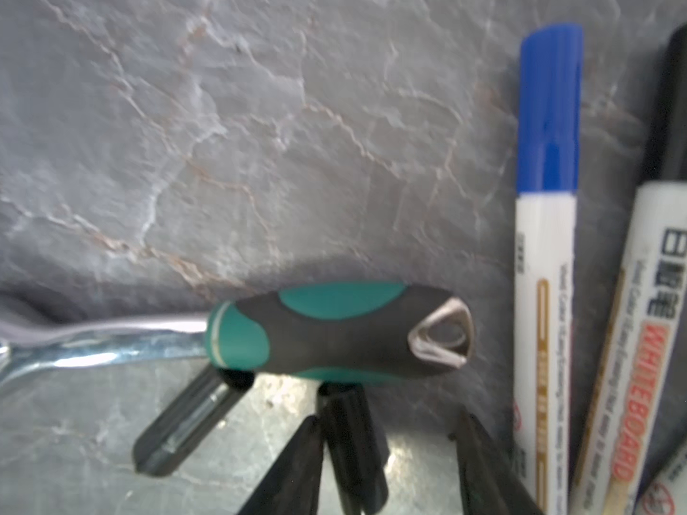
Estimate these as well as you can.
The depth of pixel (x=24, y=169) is 0.10 meters.
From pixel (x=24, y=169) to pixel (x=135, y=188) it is 0.03 meters.
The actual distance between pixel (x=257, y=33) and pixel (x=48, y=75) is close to 0.06 meters.
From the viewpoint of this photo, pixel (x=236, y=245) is 0.10 meters away.
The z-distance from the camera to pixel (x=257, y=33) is 0.09 meters.
